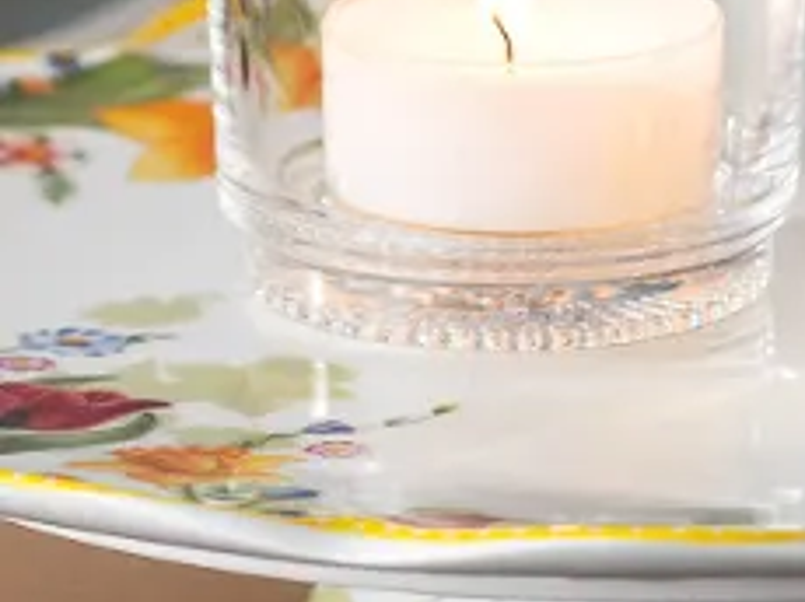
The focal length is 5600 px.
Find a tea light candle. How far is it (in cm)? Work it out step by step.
Location: (523, 99)
Edge pixels: (323, 103), (719, 96)
Apparent size = √((719 - 323)² + (103 - 96)²) = 396 px
Actual size ≈ 3.9 cm
Distance = focal length × actual size / apparent size = 5600 × 3.9 / 396 = 55.2 cm
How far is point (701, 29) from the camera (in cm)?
56.5
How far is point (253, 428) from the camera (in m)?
0.53
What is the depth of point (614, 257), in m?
0.55
